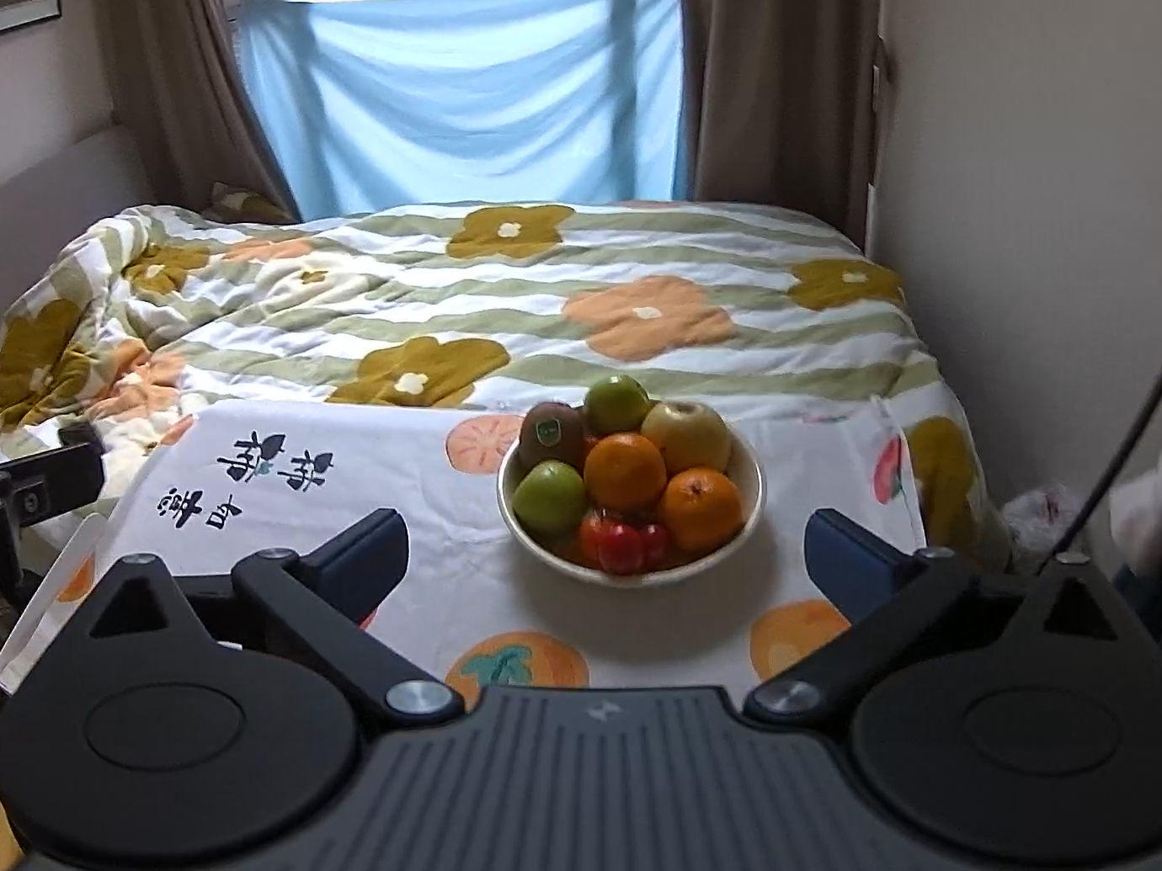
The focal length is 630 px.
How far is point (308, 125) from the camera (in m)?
1.663
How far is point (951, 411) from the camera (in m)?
0.797
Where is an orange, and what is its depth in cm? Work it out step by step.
Location: (623, 470)
Edge pixels: (585, 478), (664, 465)
Apparent span = √((664 - 585)² + (478 - 465)²) = 80 px
Real span ≈ 5.7 cm
Distance = focal length × real span / apparent span = 630 × 5.7 / 80 = 44.9 cm
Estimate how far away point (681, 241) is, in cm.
131.0
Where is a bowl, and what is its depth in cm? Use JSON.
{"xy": [740, 459], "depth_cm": 48.8}
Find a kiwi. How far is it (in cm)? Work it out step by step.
Location: (552, 428)
Edge pixels: (520, 434), (584, 436)
Apparent span = √((584 - 520)² + (436 - 434)²) = 64 px
Real span ≈ 4.9 cm
Distance = focal length × real span / apparent span = 630 × 4.9 / 64 = 48.2 cm
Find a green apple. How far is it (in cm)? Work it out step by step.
Location: (688, 432)
Edge pixels: (650, 440), (730, 432)
Apparent span = √((730 - 650)² + (440 - 432)²) = 80 px
Real span ≈ 6.3 cm
Distance = focal length × real span / apparent span = 630 × 6.3 / 80 = 49.6 cm
